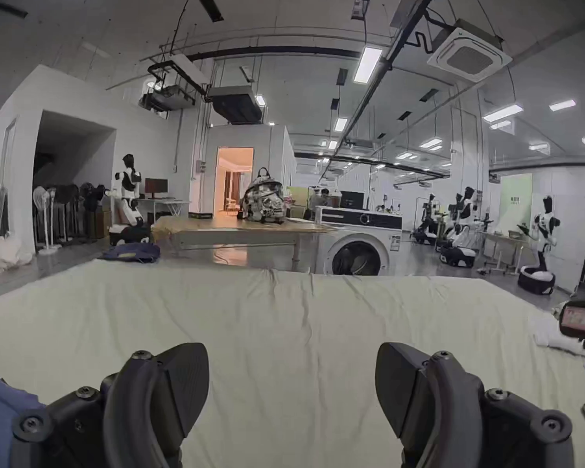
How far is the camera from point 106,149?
3.57 meters

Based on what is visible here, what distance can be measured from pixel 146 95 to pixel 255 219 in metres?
5.80

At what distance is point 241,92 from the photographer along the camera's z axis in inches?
180.06

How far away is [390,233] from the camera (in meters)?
1.45

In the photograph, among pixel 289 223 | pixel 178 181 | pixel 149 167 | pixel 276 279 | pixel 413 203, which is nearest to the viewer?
pixel 276 279

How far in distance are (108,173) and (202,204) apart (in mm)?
3066

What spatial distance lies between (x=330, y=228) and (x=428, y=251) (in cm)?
484.3

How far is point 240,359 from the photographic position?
38.0cm

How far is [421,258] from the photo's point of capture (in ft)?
14.18

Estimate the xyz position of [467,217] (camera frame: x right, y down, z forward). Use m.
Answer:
(3.373, -0.350, 3.487)

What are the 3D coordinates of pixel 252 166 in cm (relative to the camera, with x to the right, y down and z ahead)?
(-115.7, -199.7, 632.5)

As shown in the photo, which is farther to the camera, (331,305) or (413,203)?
(413,203)

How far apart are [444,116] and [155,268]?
8419 mm

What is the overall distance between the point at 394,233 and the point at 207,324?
4.430 ft

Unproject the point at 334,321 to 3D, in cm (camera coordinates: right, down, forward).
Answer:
(11.4, 23.2, 56.0)

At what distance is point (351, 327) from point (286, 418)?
0.32 metres

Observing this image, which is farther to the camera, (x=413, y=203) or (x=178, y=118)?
(x=413, y=203)

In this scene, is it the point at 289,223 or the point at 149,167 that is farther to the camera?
the point at 149,167

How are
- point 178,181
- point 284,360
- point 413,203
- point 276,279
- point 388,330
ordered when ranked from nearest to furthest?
point 284,360, point 388,330, point 276,279, point 178,181, point 413,203

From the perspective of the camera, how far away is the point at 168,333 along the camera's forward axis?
41.1cm

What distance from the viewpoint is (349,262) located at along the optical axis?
5.127 feet

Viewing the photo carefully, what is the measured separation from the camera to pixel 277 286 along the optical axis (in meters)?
0.77

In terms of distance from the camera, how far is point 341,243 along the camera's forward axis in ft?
4.87
